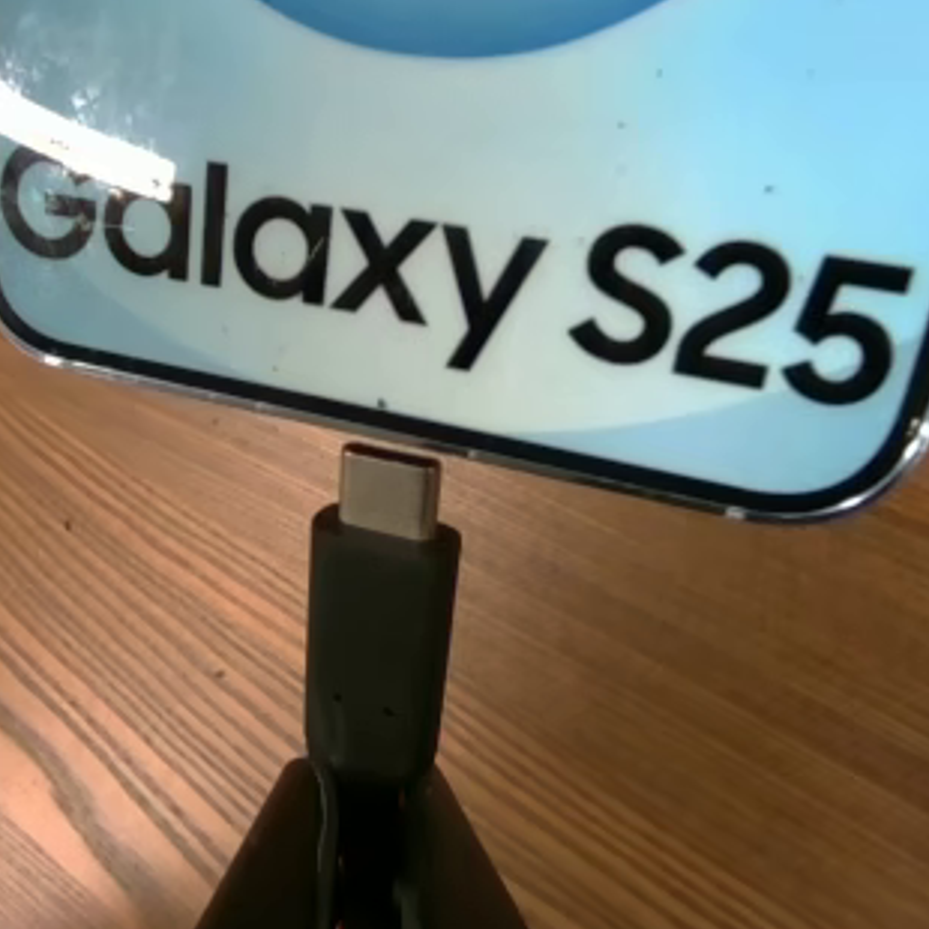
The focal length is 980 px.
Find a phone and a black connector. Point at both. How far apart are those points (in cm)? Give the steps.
Phone: pixel (510, 187), depth ≈ 6.1 cm
Black connector: pixel (385, 558), depth ≈ 8.4 cm
Offset in the image plane ≈ 2.7 cm
Depth offset = 8.4 − 6.1 = 2.3 cm
Total distance = √(offset in the image plane² + depth offset²) = √(2.7² + 2.3²) = 3.5 cm
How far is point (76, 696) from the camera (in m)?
0.408
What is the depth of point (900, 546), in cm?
30.7
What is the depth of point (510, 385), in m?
0.063
